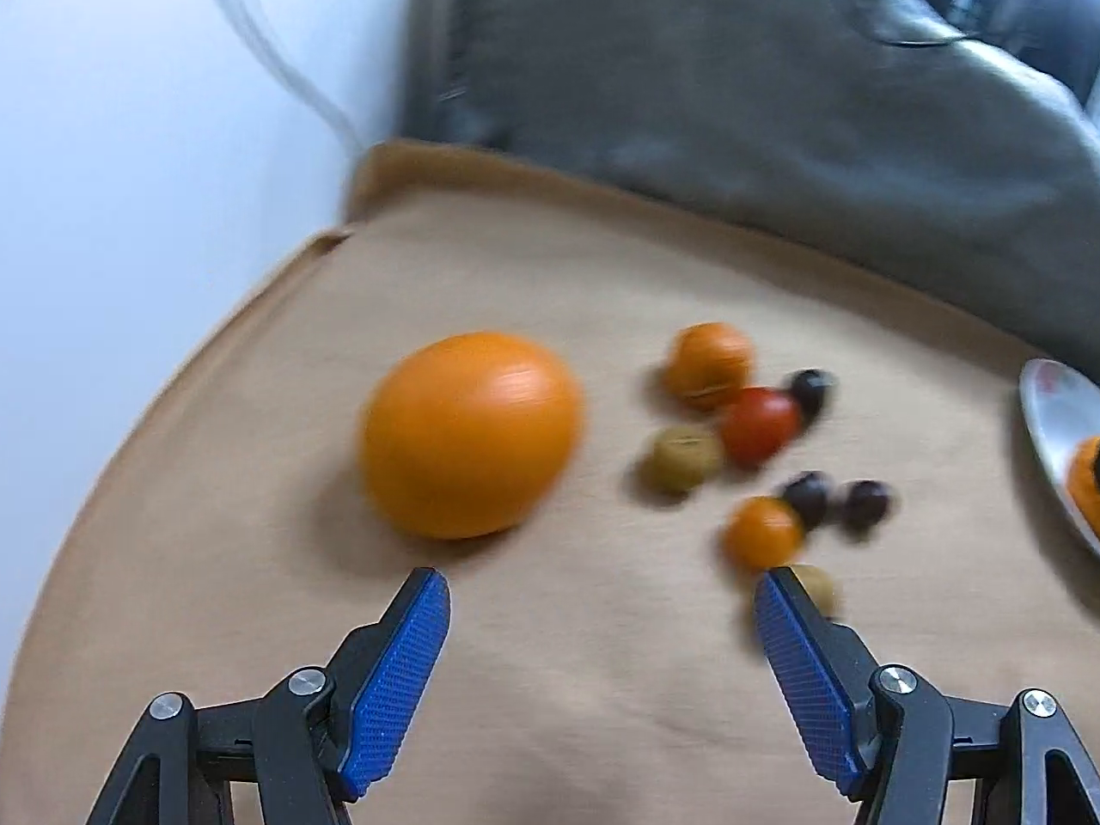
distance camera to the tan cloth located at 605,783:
13.3 centimeters
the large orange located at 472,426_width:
6.1 centimeters
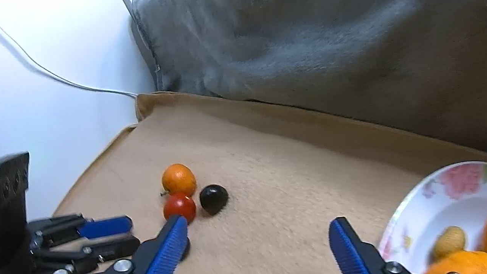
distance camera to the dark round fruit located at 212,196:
20.7 centimeters
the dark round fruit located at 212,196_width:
2.8 centimeters
